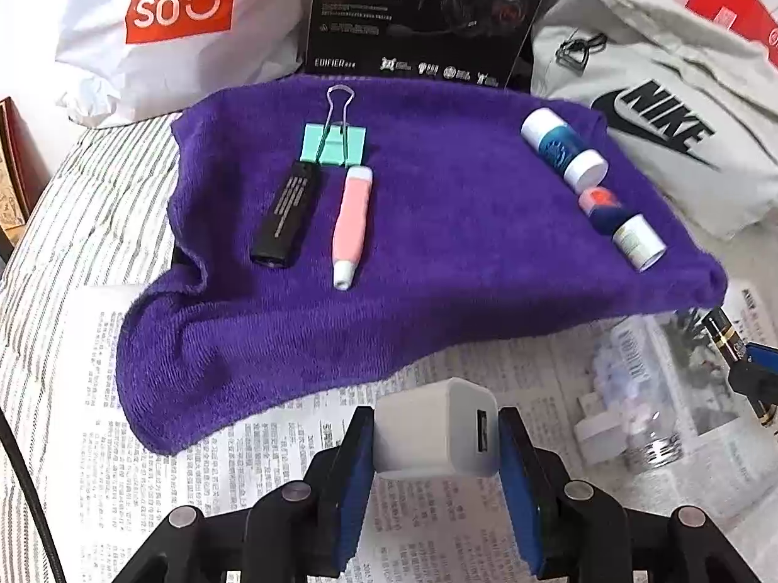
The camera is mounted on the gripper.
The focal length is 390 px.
Prompt: On the image's horizontal axis, does the white USB charger fall left or right of the grey Nike bag at (695, 102)?
Response: left

Prompt: For the white USB charger to reach the grey Nike bag at (695, 102), which depth direction relative to the camera is needed: farther or closer?
Response: farther

Prompt: If the robot picked up the grey Nike bag at (695, 102) and carried it over to the white USB charger, would it move up or down in the image?
Response: down

